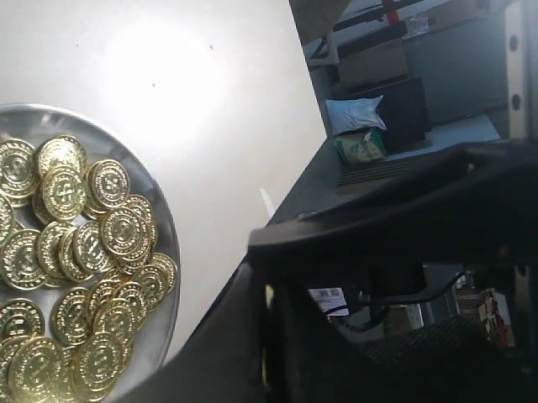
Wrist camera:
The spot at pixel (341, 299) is 0.086 meters above the tabletop.
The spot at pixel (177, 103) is 0.000 meters above the tabletop.
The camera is 0.227 meters above the tabletop.
